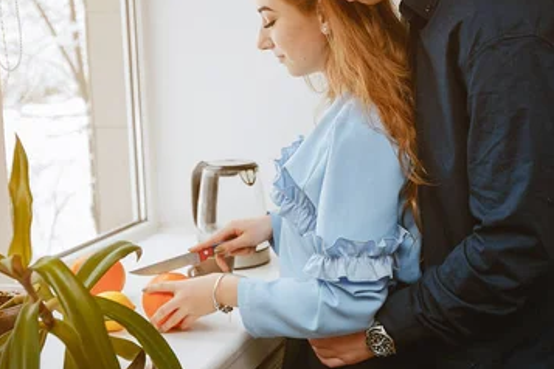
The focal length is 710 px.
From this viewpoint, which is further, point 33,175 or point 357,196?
point 33,175

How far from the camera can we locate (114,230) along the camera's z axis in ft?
6.24

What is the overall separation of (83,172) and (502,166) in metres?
1.48

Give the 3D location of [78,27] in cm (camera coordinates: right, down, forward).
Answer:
(-56, -45, 203)

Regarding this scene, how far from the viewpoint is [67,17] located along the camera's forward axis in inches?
78.7

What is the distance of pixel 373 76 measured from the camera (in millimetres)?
1029

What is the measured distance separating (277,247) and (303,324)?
395 mm

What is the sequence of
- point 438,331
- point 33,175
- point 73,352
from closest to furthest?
1. point 73,352
2. point 438,331
3. point 33,175

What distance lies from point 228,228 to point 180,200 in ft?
2.08

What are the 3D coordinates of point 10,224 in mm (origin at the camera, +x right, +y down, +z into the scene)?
(-536, 78, 1483)

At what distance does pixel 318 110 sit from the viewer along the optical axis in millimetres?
1272

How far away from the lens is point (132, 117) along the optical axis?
203 centimetres

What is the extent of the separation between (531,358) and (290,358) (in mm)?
408

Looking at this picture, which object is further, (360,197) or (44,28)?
(44,28)

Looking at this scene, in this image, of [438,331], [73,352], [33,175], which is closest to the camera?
[73,352]

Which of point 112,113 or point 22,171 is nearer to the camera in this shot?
point 22,171

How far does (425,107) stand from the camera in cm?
97

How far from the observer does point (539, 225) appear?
0.86 m

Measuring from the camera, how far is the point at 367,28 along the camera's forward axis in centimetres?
107

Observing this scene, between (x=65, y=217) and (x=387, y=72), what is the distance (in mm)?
1262

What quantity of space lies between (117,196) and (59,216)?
166mm

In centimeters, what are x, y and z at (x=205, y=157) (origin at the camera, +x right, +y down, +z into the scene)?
(-20, -8, 200)

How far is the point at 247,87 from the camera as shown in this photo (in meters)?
1.93
